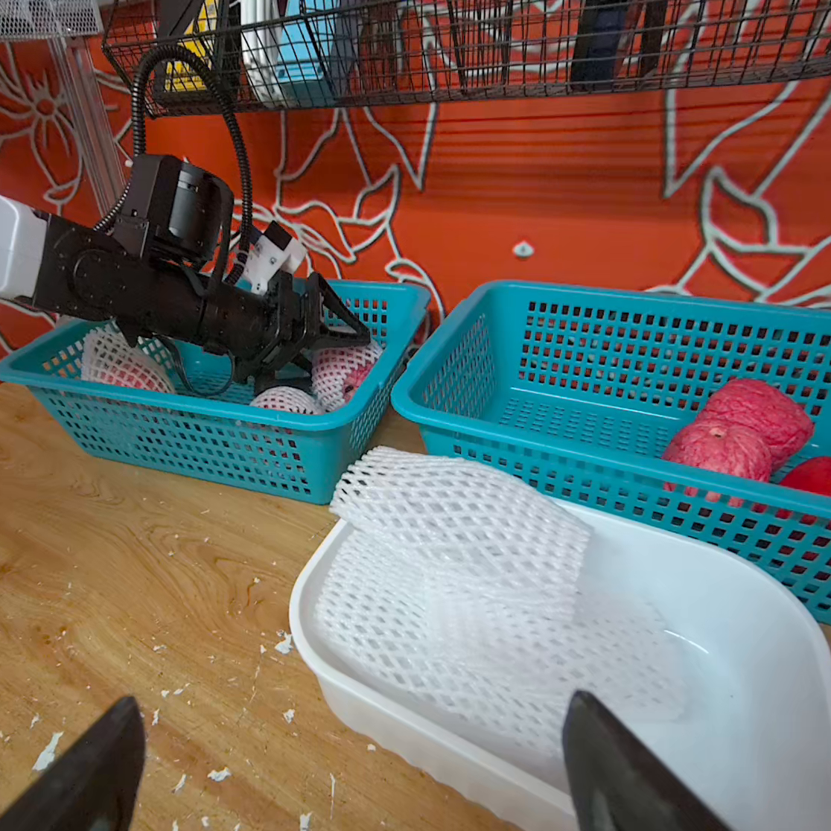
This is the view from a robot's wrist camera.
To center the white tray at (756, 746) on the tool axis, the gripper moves 19.7 centimeters to the right and 15.1 centimeters down.
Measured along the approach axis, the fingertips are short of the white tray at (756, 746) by 9.6 centimeters.
